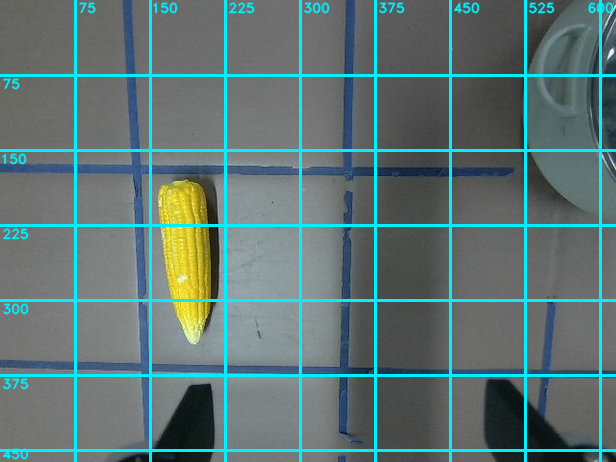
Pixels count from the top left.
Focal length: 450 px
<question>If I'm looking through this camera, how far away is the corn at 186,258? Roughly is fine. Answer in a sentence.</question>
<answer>By my estimate, the corn at 186,258 is 48 cm from the camera.</answer>
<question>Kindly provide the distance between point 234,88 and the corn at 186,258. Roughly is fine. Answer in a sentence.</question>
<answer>A straight line from point 234,88 to the corn at 186,258 would be 19 cm long.</answer>
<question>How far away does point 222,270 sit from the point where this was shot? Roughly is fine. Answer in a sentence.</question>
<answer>The z-distance from the camera to point 222,270 is 52 cm.</answer>
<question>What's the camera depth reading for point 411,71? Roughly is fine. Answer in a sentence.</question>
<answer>The scene depth at point 411,71 is 48 cm.</answer>
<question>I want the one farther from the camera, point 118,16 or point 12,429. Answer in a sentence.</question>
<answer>Of the pair point 118,16 and point 12,429, the one farther out is point 12,429.</answer>
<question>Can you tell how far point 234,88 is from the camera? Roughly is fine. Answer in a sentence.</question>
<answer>From the lens, point 234,88 is about 48 cm away.</answer>
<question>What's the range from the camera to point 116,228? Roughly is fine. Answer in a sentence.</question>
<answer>Relative to the camera, point 116,228 sits at a depth of 51 cm.</answer>
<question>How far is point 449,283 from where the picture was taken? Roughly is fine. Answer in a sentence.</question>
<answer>Point 449,283 lies at roughly 51 cm from the camera.</answer>
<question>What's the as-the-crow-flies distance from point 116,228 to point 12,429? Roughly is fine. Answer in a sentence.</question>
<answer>A string stretched from point 116,228 to point 12,429 would measure 30 cm.</answer>
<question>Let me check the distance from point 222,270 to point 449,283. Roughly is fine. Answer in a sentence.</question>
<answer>Going straight from point 222,270 to point 449,283 covers 26 cm.</answer>
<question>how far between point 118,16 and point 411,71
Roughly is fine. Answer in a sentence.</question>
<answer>The real-world distance between point 118,16 and point 411,71 is approximately 32 cm.</answer>
